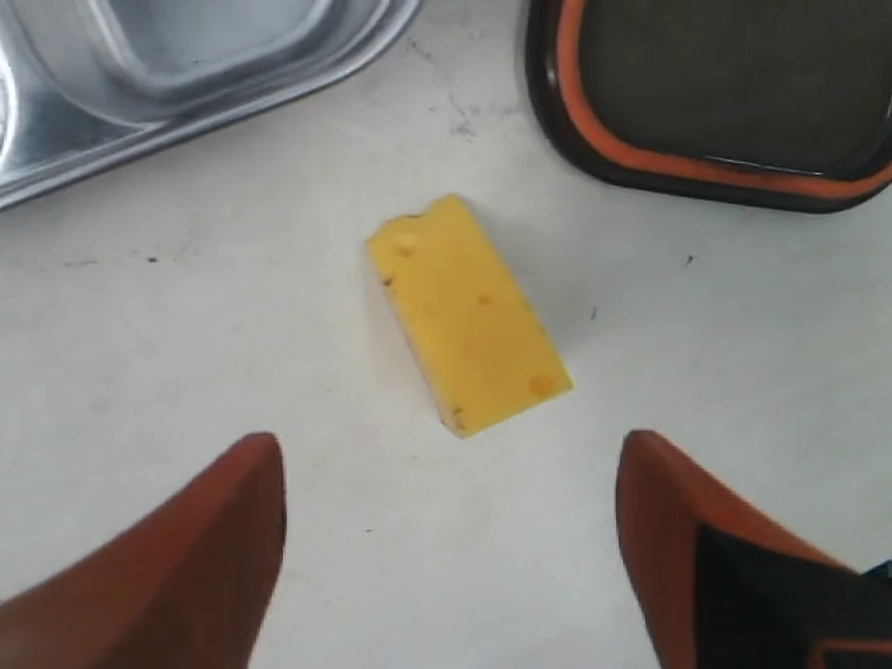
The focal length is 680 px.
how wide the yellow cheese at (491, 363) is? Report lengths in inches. I'd estimate 1.3in.
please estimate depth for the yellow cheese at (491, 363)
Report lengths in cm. Estimated at 18.3cm.
